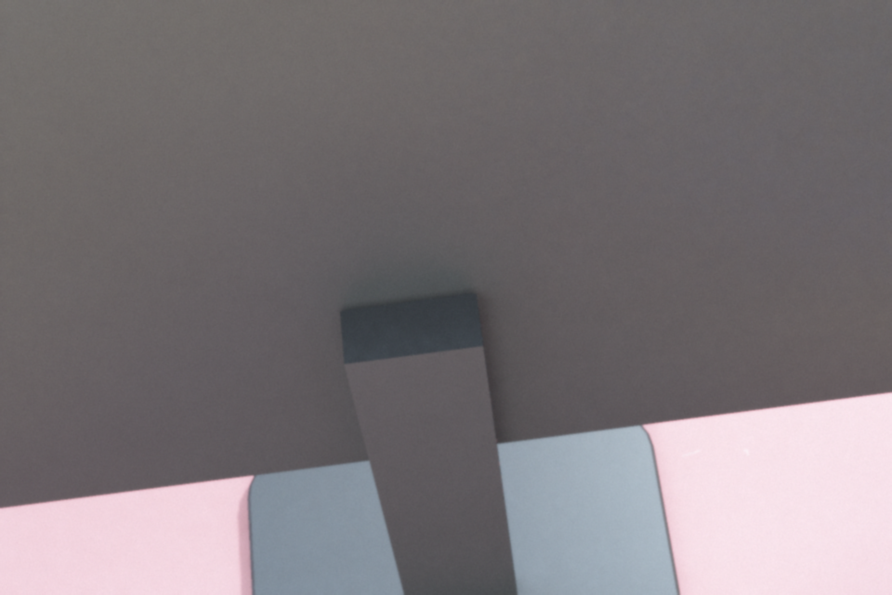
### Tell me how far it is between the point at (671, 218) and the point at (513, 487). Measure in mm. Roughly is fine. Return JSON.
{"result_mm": 314}

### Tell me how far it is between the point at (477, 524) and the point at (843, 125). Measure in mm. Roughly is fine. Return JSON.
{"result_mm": 280}

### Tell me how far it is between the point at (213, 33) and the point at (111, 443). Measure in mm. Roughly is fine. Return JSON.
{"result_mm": 273}

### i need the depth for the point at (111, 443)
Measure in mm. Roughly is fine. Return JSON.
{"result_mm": 843}

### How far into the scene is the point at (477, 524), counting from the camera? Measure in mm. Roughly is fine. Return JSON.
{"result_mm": 885}

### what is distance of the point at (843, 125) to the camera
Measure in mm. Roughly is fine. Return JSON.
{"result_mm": 702}

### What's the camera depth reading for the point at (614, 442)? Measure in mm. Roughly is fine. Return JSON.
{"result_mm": 1031}

